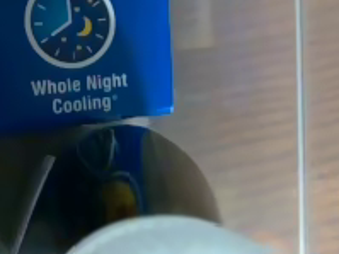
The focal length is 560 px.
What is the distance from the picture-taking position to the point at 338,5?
0.622 ft

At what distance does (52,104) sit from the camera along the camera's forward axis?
0.123 m

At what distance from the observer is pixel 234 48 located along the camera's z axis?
17.7 centimetres

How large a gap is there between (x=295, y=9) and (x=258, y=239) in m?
0.074

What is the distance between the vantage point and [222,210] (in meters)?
0.180

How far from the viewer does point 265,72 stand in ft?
0.596

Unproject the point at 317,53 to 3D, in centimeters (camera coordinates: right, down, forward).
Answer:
(4.6, -2.3, 18.8)

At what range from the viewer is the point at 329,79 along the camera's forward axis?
0.627 feet

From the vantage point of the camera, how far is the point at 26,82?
0.120 m

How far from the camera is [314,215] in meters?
0.194

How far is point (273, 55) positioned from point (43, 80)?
8.6 centimetres

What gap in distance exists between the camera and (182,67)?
0.170 m

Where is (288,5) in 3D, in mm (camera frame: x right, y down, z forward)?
(36, -37, 183)

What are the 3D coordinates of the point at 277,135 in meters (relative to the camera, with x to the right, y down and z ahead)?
(0.033, 0.003, 0.186)
